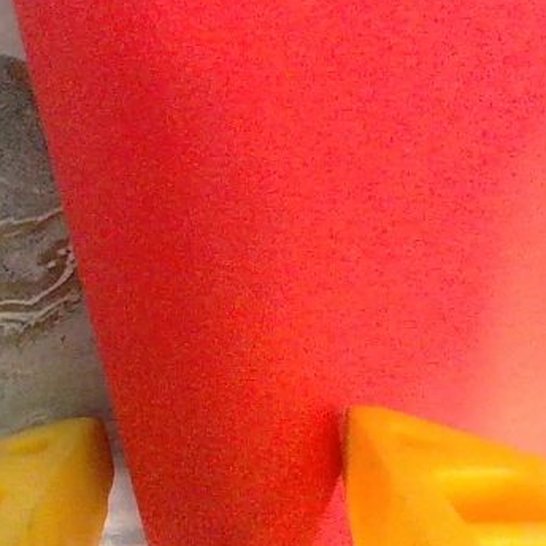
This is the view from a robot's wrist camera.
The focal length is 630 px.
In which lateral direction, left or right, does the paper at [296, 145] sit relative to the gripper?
right
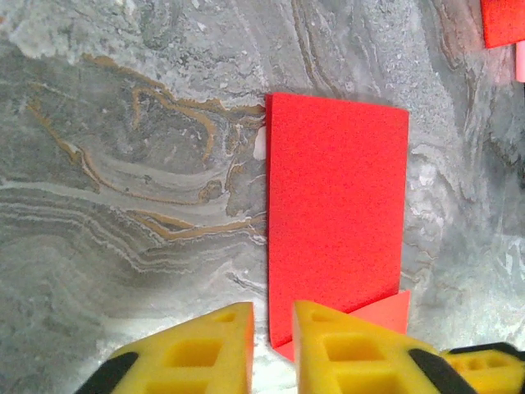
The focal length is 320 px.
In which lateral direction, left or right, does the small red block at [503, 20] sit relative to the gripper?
right
